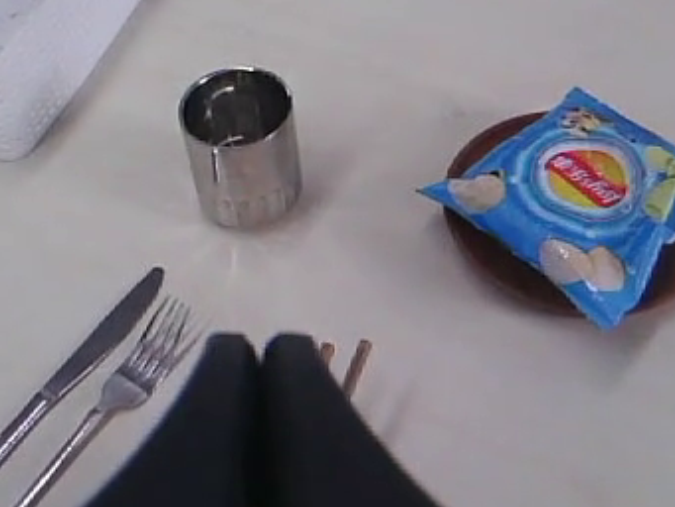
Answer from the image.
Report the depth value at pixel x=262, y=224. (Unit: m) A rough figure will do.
That's 0.60 meters.
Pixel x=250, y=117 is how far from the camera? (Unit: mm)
It's about 590 millimeters away.
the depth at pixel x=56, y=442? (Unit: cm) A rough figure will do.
52 centimeters or so.
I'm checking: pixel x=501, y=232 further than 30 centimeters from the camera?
Yes.
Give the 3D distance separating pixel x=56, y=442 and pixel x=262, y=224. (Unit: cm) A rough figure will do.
Straight line: 18 centimeters.
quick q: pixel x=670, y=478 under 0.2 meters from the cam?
No.
